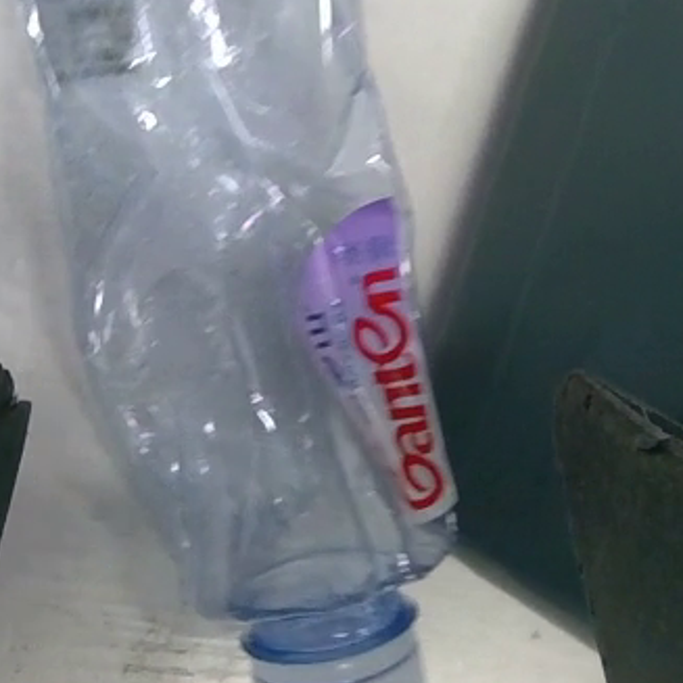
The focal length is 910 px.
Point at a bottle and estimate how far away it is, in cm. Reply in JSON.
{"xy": [234, 218], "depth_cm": 16.5}
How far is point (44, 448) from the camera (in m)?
0.162
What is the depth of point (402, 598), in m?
0.162
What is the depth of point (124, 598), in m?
0.173
